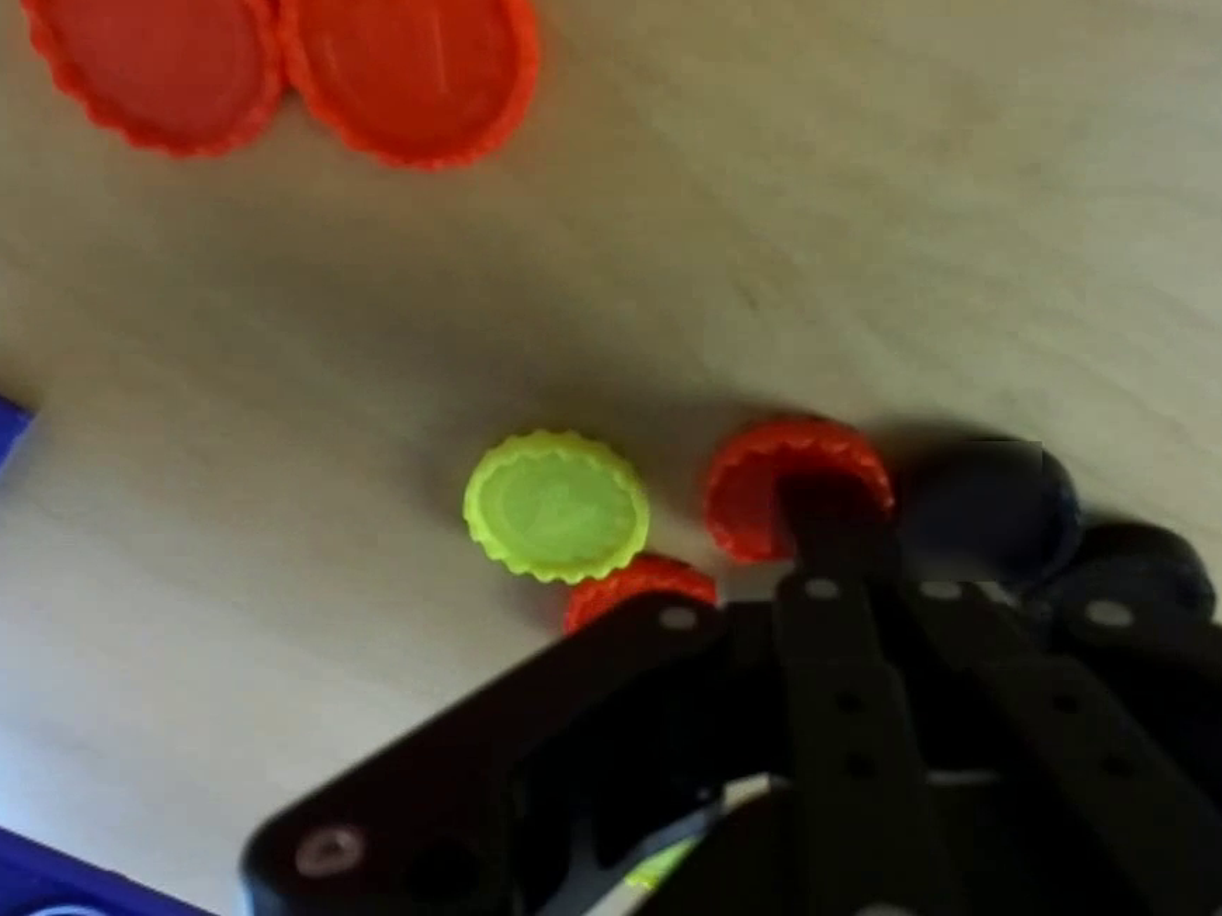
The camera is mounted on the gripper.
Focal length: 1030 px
To make 'the red disc at x=652, y=569 is ___ the camera than the red circle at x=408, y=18' false, which would you put in the blank, closer to or farther from?

closer to

Suppose the image is rotated 180 degrees. Which of the yellow disc at x=552, y=503 or the red circle would end up nearer the top edge?

the yellow disc

If the arm must stay on the far side of the red circle from the red disc at x=652, y=569, which side of the red circle should it be on, right or left?

left

If the red disc at x=652, y=569 stays put and the red circle is nudged sideways toward it, is the red circle nudged left or right?

right

Flicking between left and right images of a stereo camera here, which would appear to jump more: the red circle or the red disc at x=652, y=569?

the red circle

